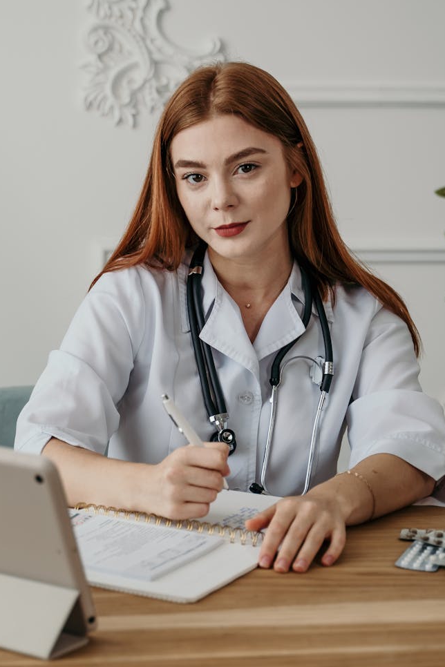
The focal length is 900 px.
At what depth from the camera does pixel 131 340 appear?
1744 millimetres

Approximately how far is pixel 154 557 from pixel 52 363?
63 cm

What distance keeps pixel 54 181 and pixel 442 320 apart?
1382mm

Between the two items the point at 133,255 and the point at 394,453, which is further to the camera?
the point at 133,255

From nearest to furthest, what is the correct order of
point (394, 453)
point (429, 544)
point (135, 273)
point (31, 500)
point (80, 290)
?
point (31, 500) → point (429, 544) → point (394, 453) → point (135, 273) → point (80, 290)

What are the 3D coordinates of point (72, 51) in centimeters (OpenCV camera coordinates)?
(-48, -91, 290)

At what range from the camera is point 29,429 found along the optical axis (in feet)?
4.98

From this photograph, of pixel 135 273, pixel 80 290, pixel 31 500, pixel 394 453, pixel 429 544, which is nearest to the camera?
pixel 31 500

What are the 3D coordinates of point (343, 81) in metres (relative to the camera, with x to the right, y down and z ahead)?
(0.40, -0.84, 3.00)

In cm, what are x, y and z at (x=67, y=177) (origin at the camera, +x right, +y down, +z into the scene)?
(-51, -51, 294)

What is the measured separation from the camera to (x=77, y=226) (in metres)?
2.96

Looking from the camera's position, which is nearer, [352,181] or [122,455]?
[122,455]

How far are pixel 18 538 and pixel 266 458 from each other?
2.92ft

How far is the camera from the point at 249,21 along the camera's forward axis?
2.95 m

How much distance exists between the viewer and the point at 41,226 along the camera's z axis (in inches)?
116

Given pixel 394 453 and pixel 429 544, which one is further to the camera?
pixel 394 453

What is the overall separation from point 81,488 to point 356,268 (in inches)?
30.7

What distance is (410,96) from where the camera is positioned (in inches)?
118

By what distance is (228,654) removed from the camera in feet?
2.81

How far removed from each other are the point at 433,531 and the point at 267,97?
2.96ft

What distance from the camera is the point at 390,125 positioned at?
119 inches

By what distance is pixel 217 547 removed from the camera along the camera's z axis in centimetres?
118

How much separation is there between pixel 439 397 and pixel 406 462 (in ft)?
5.41
